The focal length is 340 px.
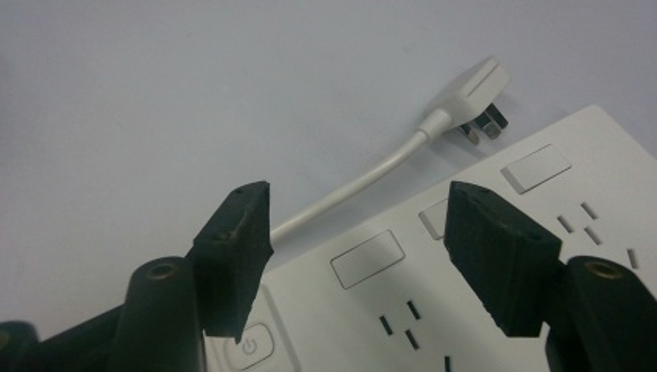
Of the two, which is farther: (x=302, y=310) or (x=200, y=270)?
(x=302, y=310)

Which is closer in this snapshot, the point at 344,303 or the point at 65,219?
the point at 344,303

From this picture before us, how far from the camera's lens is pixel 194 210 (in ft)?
0.613

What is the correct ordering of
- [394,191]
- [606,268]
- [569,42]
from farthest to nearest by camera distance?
[569,42]
[394,191]
[606,268]

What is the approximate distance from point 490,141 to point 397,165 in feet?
0.207

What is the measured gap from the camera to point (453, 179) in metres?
0.154

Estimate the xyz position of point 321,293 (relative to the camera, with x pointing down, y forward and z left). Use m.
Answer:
(0.045, 0.140, 0.003)

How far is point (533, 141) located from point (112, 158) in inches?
9.18

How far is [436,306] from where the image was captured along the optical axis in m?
0.134

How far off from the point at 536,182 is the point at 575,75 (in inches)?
3.82

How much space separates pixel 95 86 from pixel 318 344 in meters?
0.224

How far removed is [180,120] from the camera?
8.31 inches

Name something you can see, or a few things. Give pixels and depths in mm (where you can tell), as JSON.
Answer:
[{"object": "thin white cable", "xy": [349, 194]}, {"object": "flat white plug", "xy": [473, 93], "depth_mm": 159}, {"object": "round power button", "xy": [251, 346], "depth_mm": 133}]

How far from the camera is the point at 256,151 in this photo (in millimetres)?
198

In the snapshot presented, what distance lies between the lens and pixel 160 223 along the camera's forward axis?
0.608 ft

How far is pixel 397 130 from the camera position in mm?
195

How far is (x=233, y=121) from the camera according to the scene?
0.680ft

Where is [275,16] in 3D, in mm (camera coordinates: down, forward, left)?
(-120, 239, 38)
